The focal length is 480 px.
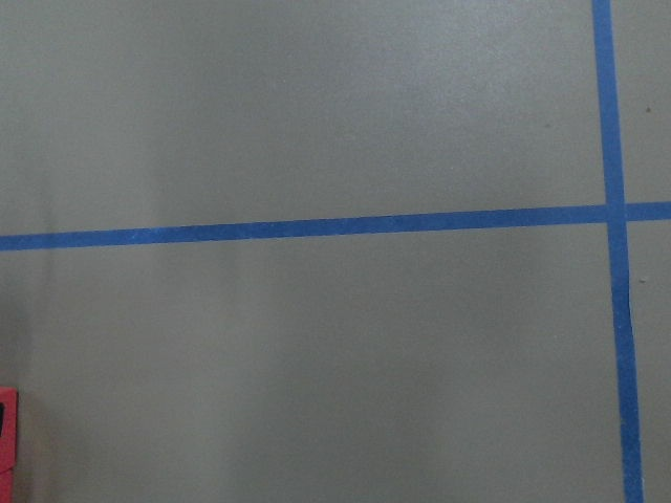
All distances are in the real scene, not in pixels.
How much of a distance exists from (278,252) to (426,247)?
8.8 cm

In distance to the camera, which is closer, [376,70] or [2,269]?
[376,70]

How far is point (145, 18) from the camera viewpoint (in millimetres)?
313

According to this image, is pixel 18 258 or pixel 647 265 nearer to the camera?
pixel 647 265

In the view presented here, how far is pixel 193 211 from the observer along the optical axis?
301 millimetres

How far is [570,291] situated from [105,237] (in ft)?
0.926

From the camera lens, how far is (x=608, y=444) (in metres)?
0.264

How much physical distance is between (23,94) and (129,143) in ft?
0.277

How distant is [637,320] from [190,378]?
260mm

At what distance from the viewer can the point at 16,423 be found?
30.6 cm

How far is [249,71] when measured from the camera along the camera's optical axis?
302 mm

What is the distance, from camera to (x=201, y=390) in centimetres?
29.4

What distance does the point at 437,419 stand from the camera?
276 millimetres

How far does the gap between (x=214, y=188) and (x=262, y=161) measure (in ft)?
0.113

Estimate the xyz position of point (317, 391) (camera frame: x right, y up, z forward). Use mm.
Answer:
(-11, -84, 285)

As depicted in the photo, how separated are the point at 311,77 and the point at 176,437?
23.5cm

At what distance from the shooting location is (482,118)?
28.2cm

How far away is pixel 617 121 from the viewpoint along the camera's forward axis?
273 mm

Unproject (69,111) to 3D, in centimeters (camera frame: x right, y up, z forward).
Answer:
(-17.4, 9.0, 31.6)

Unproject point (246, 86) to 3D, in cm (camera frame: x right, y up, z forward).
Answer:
(-5.5, 10.2, 30.2)

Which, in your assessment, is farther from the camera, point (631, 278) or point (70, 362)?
point (70, 362)
